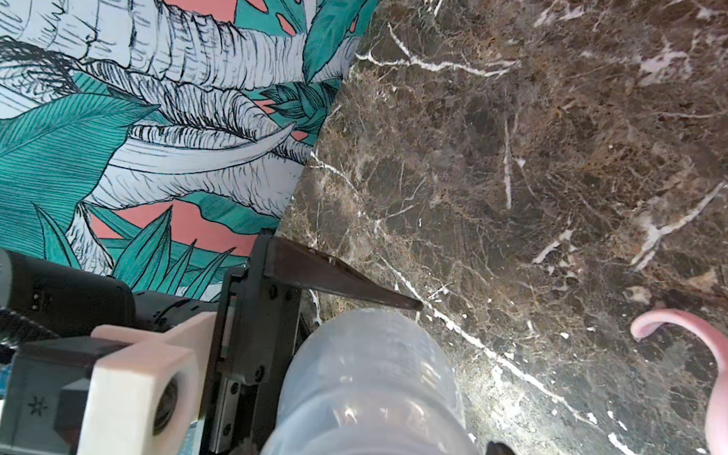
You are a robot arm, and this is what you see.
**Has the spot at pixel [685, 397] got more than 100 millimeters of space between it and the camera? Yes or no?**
Yes.

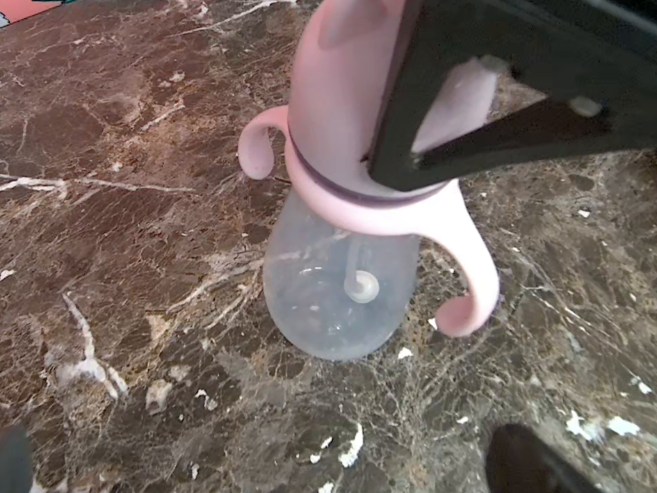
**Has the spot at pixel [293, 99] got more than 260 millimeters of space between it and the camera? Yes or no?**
No.

